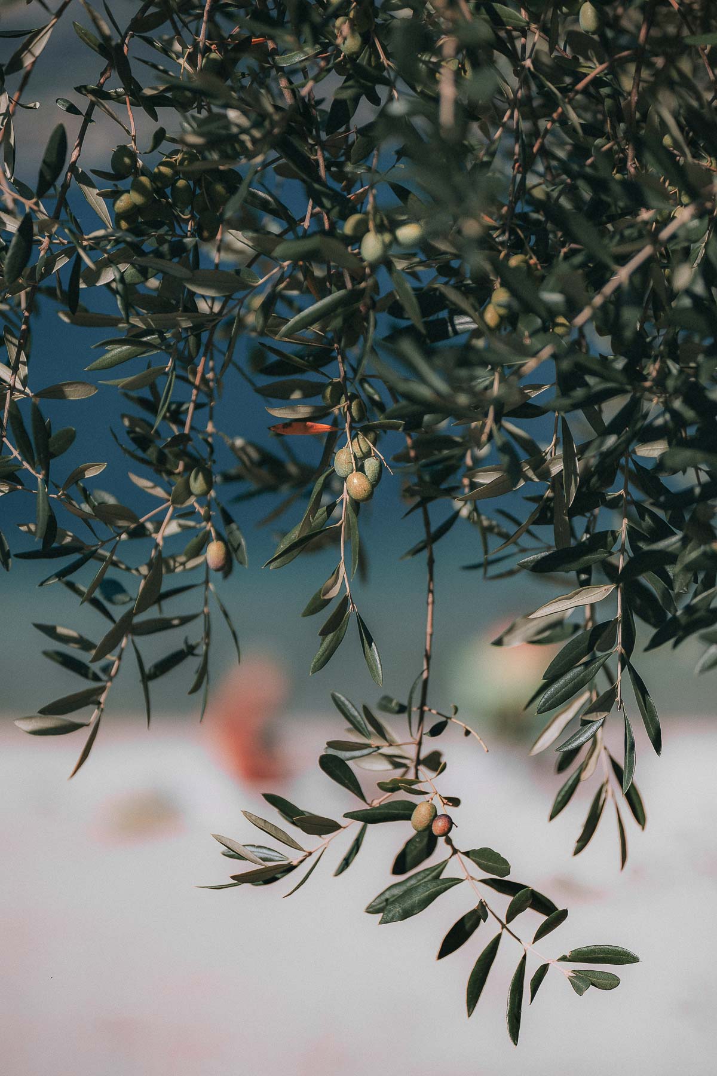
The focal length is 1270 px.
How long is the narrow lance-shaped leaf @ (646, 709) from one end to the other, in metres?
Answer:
About 0.054 meters
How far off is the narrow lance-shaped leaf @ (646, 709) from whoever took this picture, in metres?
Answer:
About 0.727 meters
